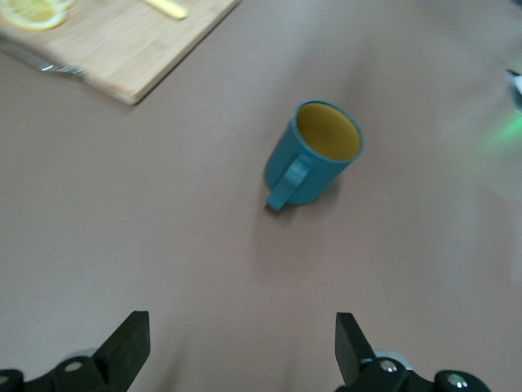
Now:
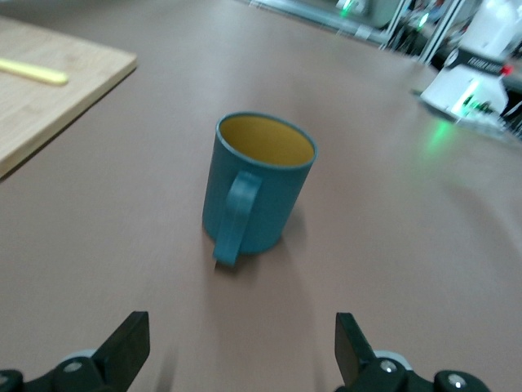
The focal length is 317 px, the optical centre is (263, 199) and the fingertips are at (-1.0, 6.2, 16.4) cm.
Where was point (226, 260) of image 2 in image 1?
[273, 206]
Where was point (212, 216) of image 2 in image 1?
[273, 172]
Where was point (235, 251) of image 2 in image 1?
[281, 203]
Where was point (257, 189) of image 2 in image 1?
[308, 170]
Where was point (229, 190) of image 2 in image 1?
[289, 166]
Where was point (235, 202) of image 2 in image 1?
[291, 176]
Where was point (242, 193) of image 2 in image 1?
[298, 171]
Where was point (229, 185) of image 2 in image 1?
[290, 161]
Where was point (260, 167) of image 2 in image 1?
[315, 156]
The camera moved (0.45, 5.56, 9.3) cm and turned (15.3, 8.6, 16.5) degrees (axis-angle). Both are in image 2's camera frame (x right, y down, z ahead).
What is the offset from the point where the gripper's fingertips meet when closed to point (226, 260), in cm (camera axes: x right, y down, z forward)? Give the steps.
In image 1: (273, 206)
Lens distortion: small
Corrected for the turn = (273, 206) rotated by (-15.3, -8.6, -16.5) degrees = (239, 296)
Parallax in y = 296 − 260 = 36 px
Pixels from centre = 296 − 199 = 97 px
Depth = (focal length × move down − pixels from centre × move ahead) ÷ parallax = (317 × 5.56 − 97 × 9.3) ÷ 36 = (1762.52 − 902.1) ÷ 36 = 860.42 ÷ 36 = 23.9 cm
Right of the camera = (x − centre x) × depth ÷ focal length = (226 − 263) × 23.9 ÷ 317 = -2.8 cm
Down from the camera = (y − centre y) × depth ÷ focal length = (260 − 199) × 23.9 ÷ 317 = 4.6 cm
Offset = (right, down, depth) − fingertips = (-2.8, 4.6, 23.9) − (-1.0, 6.2, 16.4) = (-1.8, -1.6, 7.5) cm
Is that point where the fingertips would close? no
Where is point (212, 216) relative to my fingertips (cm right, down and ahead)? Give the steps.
In image 1: (273, 172)
Lens distortion: small
Corrected for the turn = (273, 172) rotated by (-15.3, -8.6, -16.5) degrees = (230, 262)
Parallax in y = 262 − 216 = 46 px
Pixels from centre = 262 − 199 = 63 px
Depth = (focal length × move down − pixels from centre × move ahead) ÷ parallax = (317 × 5.56 − 63 × 9.3) ÷ 46 = (1762.52 − 585.9) ÷ 46 = 1176.62 ÷ 46 = 25.6 cm
Right of the camera = (x − centre x) × depth ÷ focal length = (212 − 263) × 25.6 ÷ 317 = -4.1 cm
Down from the camera = (y − centre y) × depth ÷ focal length = (216 − 199) × 25.6 ÷ 317 = 1.4 cm
Offset = (right, down, depth) − fingertips = (-4.1, 1.4, 25.6) − (-1.0, 6.2, 16.4) = (-3.1, -4.8, 9.2) cm
Is that point where the fingertips would close? no
